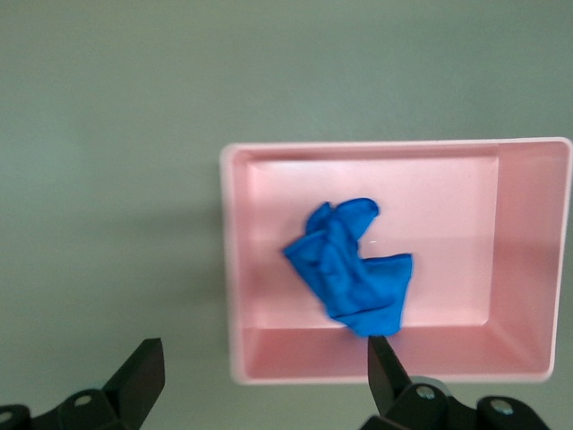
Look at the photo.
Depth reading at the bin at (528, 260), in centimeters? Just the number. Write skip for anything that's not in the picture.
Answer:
36.1
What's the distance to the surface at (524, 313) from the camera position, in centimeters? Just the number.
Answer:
37.1
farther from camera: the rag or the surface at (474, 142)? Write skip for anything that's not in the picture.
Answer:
rag
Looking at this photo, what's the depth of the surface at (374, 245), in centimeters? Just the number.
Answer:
42.3
